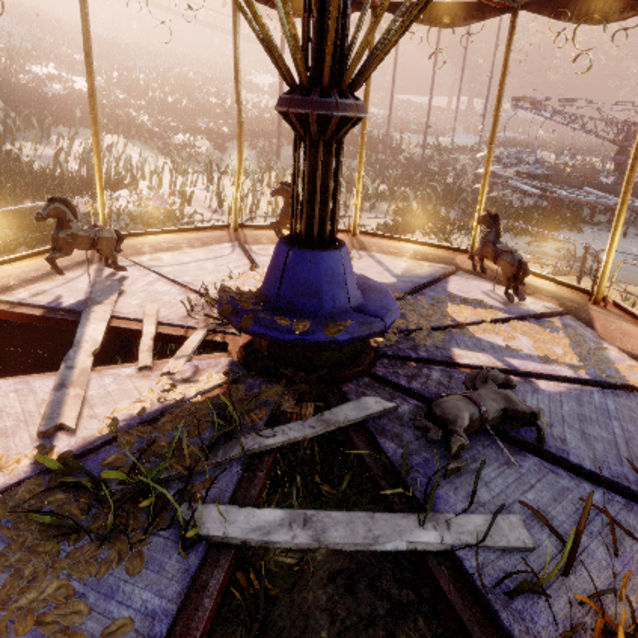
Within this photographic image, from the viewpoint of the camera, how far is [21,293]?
5259 millimetres

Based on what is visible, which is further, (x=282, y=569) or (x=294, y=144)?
(x=294, y=144)

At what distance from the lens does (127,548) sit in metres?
2.58

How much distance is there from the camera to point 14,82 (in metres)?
25.1

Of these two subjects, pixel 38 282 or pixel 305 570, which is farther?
pixel 38 282

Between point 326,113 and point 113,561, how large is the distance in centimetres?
299

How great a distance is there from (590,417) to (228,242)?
540 cm

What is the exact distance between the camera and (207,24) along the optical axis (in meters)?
47.9

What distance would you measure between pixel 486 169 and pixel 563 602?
554cm

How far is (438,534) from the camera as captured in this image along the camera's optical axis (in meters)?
2.69

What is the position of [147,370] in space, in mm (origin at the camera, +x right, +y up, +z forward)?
(-1388, -393, 4057)

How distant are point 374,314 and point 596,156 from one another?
131ft

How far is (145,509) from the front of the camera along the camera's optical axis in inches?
111

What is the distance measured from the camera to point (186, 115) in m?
28.7

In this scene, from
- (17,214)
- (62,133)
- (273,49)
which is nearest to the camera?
(273,49)

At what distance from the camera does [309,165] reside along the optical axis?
381 cm

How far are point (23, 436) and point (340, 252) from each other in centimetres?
256

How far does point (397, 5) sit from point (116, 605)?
24.1 feet

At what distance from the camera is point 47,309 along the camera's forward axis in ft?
16.5

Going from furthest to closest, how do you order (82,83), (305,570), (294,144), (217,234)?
(82,83) > (217,234) > (294,144) > (305,570)

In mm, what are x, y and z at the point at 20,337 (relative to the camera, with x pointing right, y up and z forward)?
(-3294, -165, 5554)

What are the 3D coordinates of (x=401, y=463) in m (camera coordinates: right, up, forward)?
(0.55, -0.92, 3.21)

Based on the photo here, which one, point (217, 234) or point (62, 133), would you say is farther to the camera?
point (62, 133)
